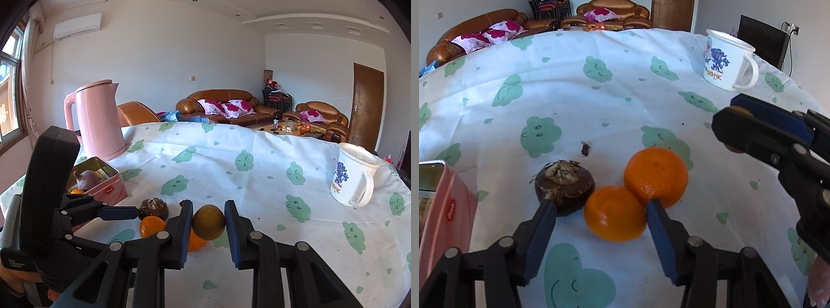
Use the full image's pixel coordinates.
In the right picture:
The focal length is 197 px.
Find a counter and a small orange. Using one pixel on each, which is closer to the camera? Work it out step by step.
Counter: at (573, 101), depth ≈ 24.2 cm
Small orange: at (614, 213), depth ≈ 11.1 cm
Comparison: 11.1 < 24.2
Closer: small orange
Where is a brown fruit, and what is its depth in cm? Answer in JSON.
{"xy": [566, 187], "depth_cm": 12.8}
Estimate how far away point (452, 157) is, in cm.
17.3
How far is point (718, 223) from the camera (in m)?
0.129
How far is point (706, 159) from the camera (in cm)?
17.5
